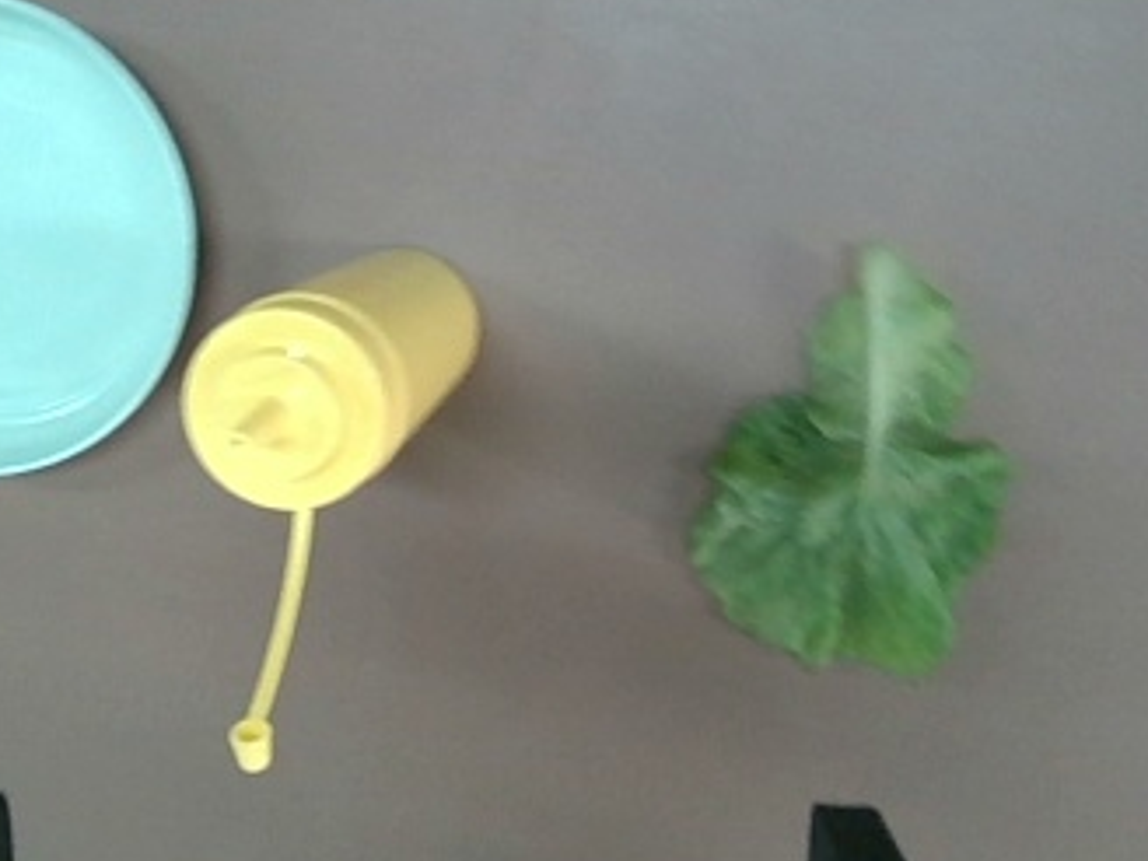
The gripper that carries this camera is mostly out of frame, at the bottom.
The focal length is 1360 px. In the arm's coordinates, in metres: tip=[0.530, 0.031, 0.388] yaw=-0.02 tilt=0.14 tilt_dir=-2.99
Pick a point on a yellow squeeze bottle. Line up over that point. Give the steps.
Yellow squeeze bottle: pixel (306, 393)
Where the gripper would land: (611, 357)
Offset right in the picture ≈ -0.077 m
Offset up in the picture ≈ 0.014 m, ignoring height (the point only appears below the landing spot because of the viewpoint)
Picture right, in the arm's axes = (cos(yaw), sin(yaw)) = (cos(-0.02), sin(-0.02)) = (1.000, -0.020)
Picture up, in the arm's axes = (-sin(yaw), cos(yaw)) = (0.020, 1.000)
Move = offset right × picture right + offset up × picture up = -0.077 × (1.000, -0.020) + 0.014 × (0.020, 1.000) = (-0.077, 0.016) m
Target = tip + move = (0.530, 0.031) + (-0.077, 0.016) = (0.453, 0.047) m
Distance to move = √((-0.077)² + 0.016²) = 0.079 m
Lined up before the move (within 0.02 m)? 0.079 ≥ 0.02, so no
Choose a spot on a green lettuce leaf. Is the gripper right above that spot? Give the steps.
Green lettuce leaf: pixel (848, 516)
Where the gripper would land: (611, 357)
Offset right in the picture ≈ 0.093 m
Offset up in the picture ≈ -0.059 m
Picture right, in the arm's axes = (cos(yaw), sin(yaw)) = (cos(-0.02), sin(-0.02)) = (1.000, -0.020)
Picture up, in the arm's axes = (-sin(yaw), cos(yaw)) = (0.020, 1.000)
Move = offset right × picture right + offset up × picture up = 0.093 × (1.000, -0.020) + (-0.059) × (0.020, 1.000) = (0.092, -0.061) m
Target = tip + move = (0.530, 0.031) + (0.092, -0.061) = (0.622, -0.030) m
Distance to move = √(0.092² + (-0.061)²) = 0.110 m
Lined up (within 0.02 m)? 0.110 ≥ 0.02, so no
